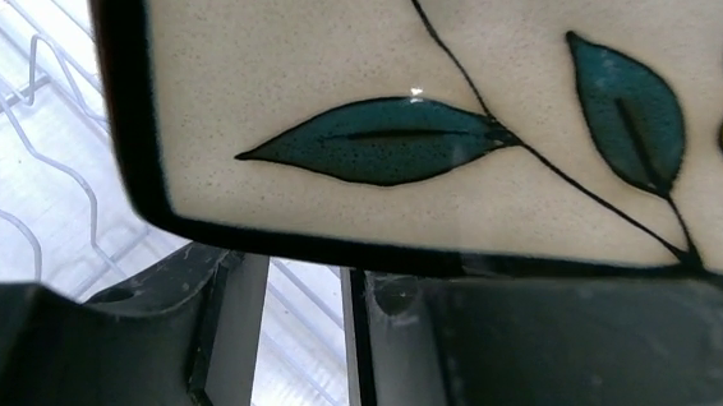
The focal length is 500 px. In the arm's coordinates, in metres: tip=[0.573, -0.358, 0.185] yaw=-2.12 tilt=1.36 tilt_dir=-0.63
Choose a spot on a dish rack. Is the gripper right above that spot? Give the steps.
Dish rack: pixel (26, 203)
Spot straight below the gripper: (208, 295)
Error right in the picture ≈ -0.104 m
Error up in the picture ≈ 0.041 m
Picture right, in the arm's axes = (cos(yaw), sin(yaw)) = (cos(-2.12), sin(-2.12)) = (-0.522, -0.853)
Picture up, in the arm's axes = (-sin(yaw), cos(yaw)) = (0.853, -0.522)
Move = error right * picture right + error up * picture up = -0.104 * (-0.522, -0.853) + 0.041 * (0.853, -0.522) = (0.089, 0.067) m
Goal = tip + move = (0.573, -0.358) + (0.089, 0.067) = (0.662, -0.291) m
Length of the move = sqrt(0.089^2 + 0.067^2) = 0.111 m
Lined up (within 0.02 m)? 0.111 >= 0.02, so no
